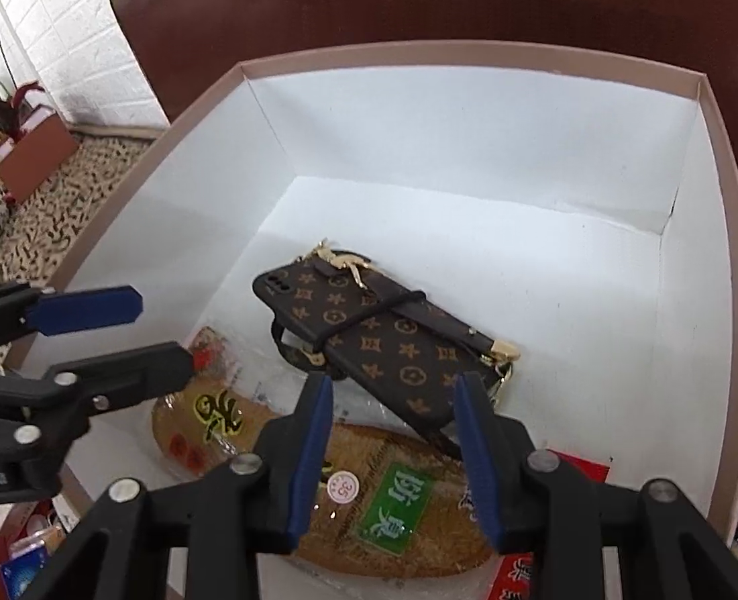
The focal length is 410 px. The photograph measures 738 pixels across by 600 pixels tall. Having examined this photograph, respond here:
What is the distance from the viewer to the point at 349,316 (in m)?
0.213

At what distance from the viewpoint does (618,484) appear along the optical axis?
0.155 meters

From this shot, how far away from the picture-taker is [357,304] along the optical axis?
0.223m

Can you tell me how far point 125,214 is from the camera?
0.726ft

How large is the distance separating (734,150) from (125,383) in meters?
0.339

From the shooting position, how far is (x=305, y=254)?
29.8 centimetres

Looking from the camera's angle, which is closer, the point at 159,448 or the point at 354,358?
the point at 354,358

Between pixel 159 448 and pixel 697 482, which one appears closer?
pixel 697 482

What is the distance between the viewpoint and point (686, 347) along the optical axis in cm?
12.6

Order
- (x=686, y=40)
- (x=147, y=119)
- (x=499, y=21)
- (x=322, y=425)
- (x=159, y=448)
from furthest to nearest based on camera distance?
(x=147, y=119) → (x=159, y=448) → (x=499, y=21) → (x=686, y=40) → (x=322, y=425)

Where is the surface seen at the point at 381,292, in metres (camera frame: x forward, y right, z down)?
(0.223, 0.007, -0.004)

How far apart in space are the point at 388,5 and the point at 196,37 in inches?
10.20

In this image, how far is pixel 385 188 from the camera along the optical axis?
1.018 feet

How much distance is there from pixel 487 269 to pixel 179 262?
20.8 centimetres

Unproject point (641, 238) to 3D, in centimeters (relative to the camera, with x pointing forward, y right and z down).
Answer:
(21.8, 17.2, -3.7)

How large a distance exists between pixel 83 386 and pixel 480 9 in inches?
11.30

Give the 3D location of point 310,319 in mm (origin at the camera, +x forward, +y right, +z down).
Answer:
(210, -30, 10)

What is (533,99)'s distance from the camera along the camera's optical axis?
0.190m

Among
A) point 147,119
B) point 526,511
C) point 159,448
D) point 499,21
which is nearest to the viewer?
point 526,511

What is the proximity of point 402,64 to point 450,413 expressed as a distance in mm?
190

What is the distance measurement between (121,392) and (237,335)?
164 millimetres

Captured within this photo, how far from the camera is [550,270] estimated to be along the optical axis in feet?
0.754
